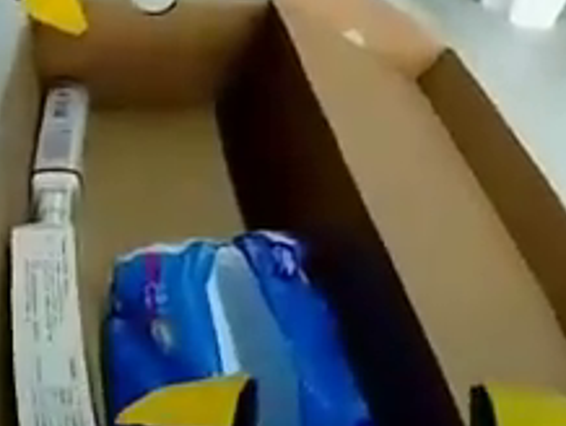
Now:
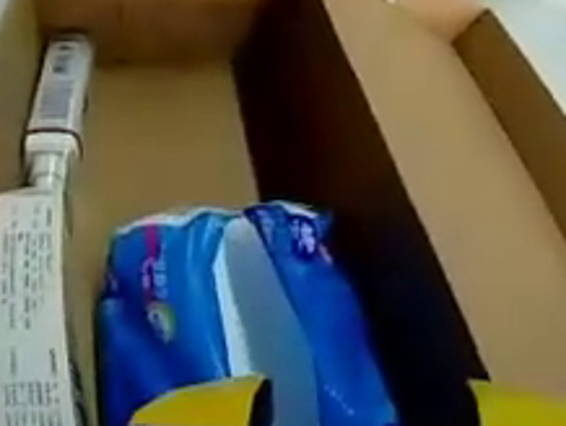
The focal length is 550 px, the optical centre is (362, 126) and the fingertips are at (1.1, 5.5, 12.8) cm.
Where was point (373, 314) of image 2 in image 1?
[346, 326]
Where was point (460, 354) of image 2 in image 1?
[423, 360]
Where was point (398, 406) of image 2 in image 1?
[370, 404]
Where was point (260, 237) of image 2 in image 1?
[247, 262]
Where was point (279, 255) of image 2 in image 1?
[263, 277]
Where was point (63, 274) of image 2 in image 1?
[78, 295]
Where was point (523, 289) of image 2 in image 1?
[483, 303]
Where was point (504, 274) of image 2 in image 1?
[465, 290]
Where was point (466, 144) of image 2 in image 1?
[427, 175]
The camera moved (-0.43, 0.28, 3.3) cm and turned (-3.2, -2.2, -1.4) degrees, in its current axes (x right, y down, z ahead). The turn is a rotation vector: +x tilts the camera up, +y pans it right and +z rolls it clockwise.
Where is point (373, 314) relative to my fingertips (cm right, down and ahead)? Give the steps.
Match in image 1: (346, 326)
Lens distortion: too large to triangulate
Depth ≈ 19.7 cm
Right of the camera ≈ 0.4 cm
Down from the camera ≈ 7.0 cm
Offset = (right, down, depth) − fingertips = (0.4, 7.0, 19.7) − (1.1, 5.5, 12.8) = (-0.7, 1.5, 6.9) cm
Is that point where the fingertips would close? no
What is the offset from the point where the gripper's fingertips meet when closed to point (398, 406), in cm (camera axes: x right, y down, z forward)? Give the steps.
Match in image 1: (370, 404)
Lens distortion: significant, but it mostly cancels in the depth
With the camera's turn undone = (370, 404) rotated by (3.2, 2.2, 1.4) degrees = (384, 367)
Parallax in y = 367 − 406 = -39 px
Pixels from centre = 367 − 126 = 241 px
Depth = (focal length × move down − pixels from centre × move ahead) ÷ parallax = (550 × 0.28 − 241 × 3.3) ÷ (-39) = (154 − 795.3) ÷ (-39) = -641.3 ÷ (-39) = 16.4 cm
Right of the camera ≈ 1.2 cm
Down from the camera ≈ 9.2 cm
Offset = (right, down, depth) − fingertips = (1.2, 9.2, 16.4) − (1.1, 5.5, 12.8) = (0.1, 3.7, 3.6) cm
Is that point where the fingertips would close? no
